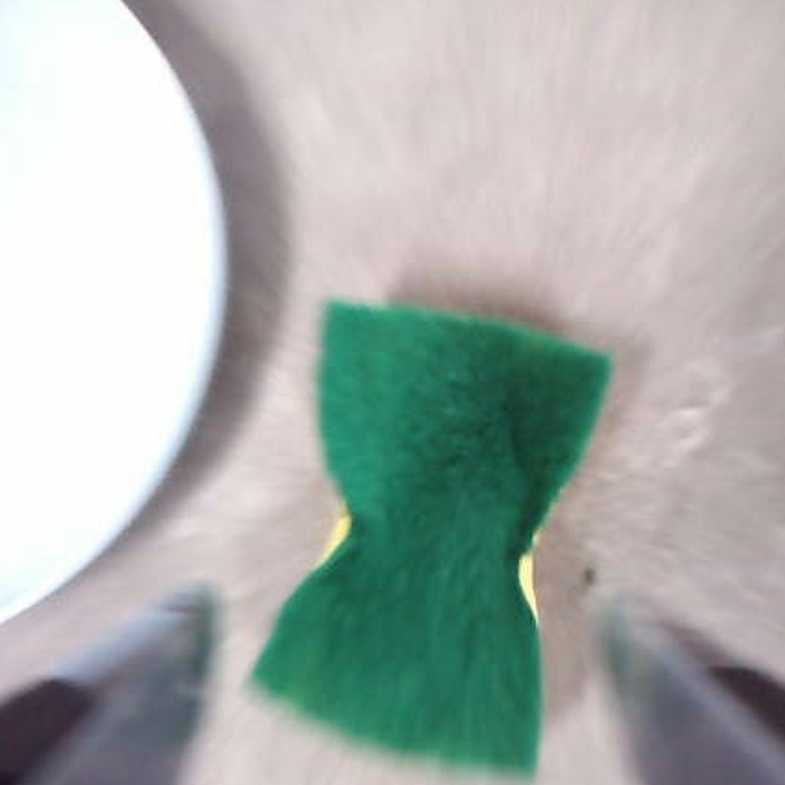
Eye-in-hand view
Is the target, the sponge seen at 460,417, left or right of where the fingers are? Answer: That's right.
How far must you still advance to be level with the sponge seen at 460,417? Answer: About 0.06 meters.
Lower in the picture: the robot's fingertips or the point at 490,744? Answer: In the picture, the point at 490,744 appears lower than the robot's fingertips.
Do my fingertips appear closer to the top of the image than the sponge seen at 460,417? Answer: No.
